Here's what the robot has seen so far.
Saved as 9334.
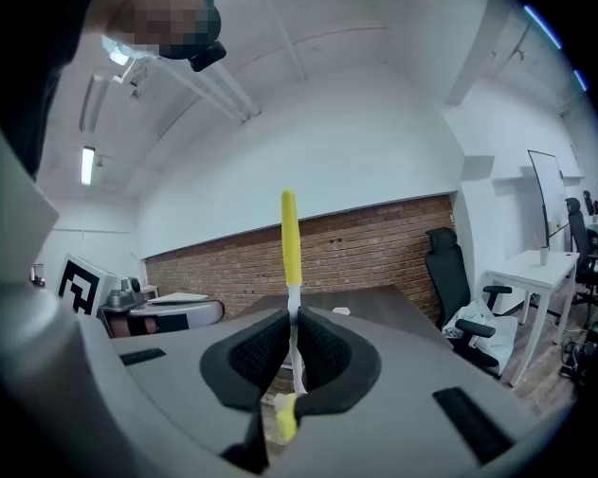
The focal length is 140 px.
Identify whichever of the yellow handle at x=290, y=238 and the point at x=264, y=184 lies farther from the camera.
point at x=264, y=184
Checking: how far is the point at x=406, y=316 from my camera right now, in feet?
1.9
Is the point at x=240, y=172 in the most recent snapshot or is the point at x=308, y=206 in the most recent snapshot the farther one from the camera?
point at x=240, y=172 in the most recent snapshot
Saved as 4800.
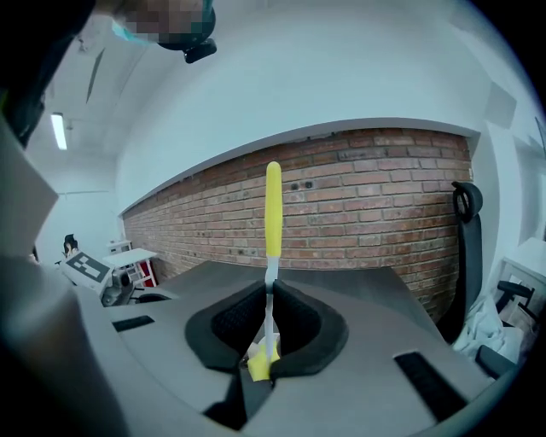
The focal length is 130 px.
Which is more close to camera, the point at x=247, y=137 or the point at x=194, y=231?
point at x=247, y=137
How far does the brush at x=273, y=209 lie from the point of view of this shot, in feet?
0.4
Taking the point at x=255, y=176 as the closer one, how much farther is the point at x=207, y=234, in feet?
0.6
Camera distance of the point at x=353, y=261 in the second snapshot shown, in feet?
1.9
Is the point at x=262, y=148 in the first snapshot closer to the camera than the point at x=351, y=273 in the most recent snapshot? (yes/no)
no
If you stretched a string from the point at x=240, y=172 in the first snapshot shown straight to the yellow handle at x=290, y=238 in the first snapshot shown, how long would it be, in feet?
5.0
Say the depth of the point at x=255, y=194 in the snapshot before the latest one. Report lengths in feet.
4.2
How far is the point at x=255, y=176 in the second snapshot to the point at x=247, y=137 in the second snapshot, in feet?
0.7
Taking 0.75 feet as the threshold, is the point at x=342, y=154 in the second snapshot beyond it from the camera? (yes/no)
yes
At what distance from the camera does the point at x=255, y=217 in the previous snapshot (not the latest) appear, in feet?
4.2
